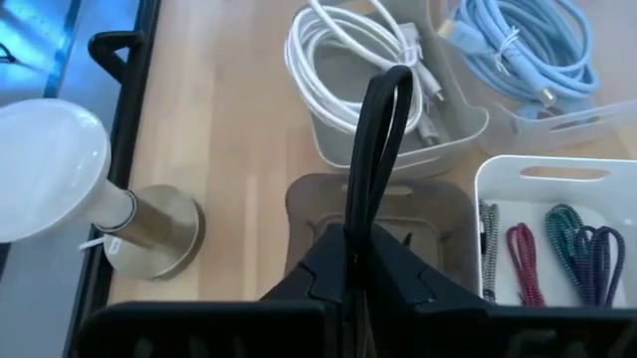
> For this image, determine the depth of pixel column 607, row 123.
It's 30.2 centimeters away.
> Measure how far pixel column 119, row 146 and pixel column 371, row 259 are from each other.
Estimated: 39.7 centimeters.
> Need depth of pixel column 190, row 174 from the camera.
I'd estimate 37.0 centimeters.
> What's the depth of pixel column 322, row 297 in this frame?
Somewhere near 6.0 centimeters.
